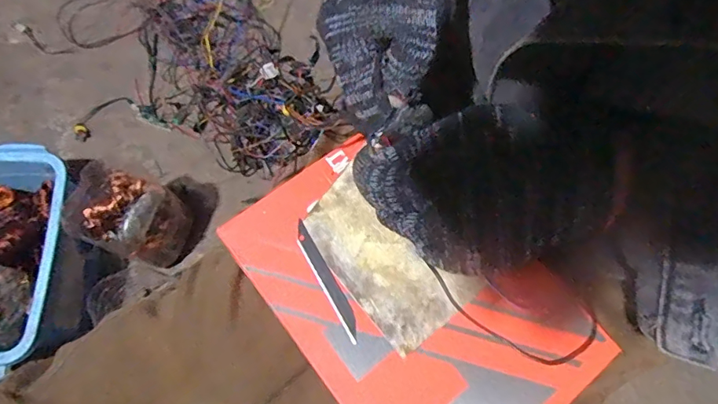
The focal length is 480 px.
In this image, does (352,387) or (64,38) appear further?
(64,38)

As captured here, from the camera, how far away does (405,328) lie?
28.5 centimetres

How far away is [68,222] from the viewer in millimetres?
596

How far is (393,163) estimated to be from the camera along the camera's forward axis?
0.232 m

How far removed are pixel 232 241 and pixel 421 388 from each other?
0.144 m

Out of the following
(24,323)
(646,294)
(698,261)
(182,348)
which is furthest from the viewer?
(24,323)

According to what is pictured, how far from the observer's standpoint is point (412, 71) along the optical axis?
0.831ft

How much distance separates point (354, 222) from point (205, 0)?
0.706 m

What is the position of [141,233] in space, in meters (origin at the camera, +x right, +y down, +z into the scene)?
(-0.282, 0.041, 0.618)

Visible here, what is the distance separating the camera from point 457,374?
0.917 feet

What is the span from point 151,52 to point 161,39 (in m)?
0.028

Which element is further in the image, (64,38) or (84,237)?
(64,38)

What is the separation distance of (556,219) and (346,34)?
0.141 metres

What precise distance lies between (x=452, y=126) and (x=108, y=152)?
72.0cm

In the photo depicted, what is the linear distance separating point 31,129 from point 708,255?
952 mm

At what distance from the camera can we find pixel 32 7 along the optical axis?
2.846 ft

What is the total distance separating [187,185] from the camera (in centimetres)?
77.5

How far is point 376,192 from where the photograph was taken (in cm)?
23.3

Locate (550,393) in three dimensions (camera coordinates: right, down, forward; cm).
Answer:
(11.1, 11.1, 27.7)

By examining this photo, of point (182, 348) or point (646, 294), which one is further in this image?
point (182, 348)

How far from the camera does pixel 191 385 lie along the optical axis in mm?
347

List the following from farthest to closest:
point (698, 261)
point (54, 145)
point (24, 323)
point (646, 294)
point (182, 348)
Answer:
point (54, 145) > point (24, 323) > point (182, 348) > point (646, 294) > point (698, 261)

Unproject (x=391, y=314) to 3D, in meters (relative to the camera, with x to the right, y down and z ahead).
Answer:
(0.020, 0.068, 0.287)
